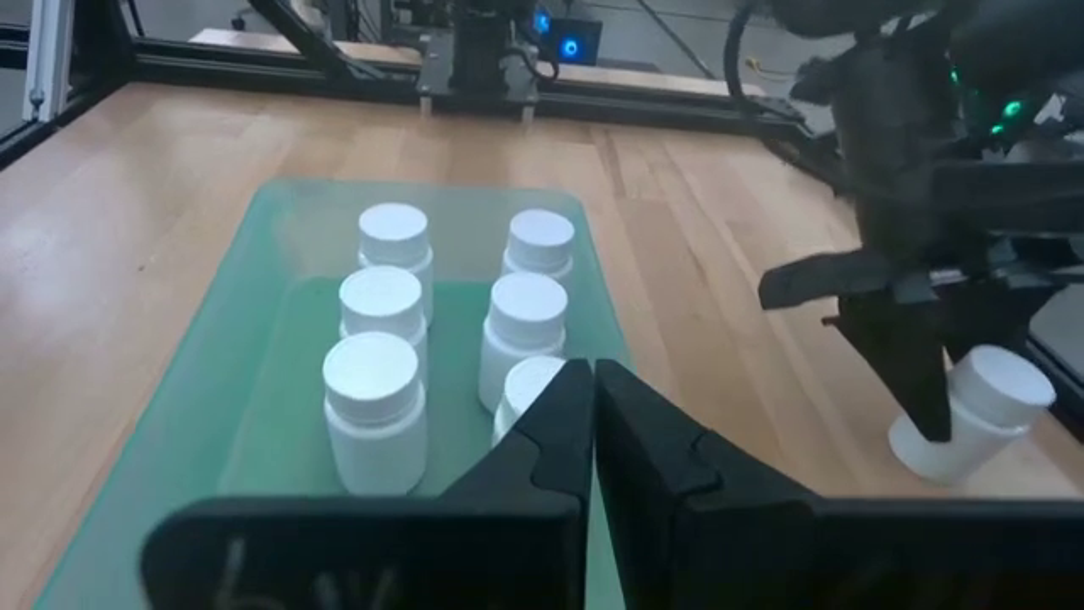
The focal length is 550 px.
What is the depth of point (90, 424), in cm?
25.4
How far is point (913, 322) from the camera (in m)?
0.265
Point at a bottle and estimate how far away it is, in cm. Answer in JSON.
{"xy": [979, 407], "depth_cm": 26.0}
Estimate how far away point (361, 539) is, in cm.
3.4
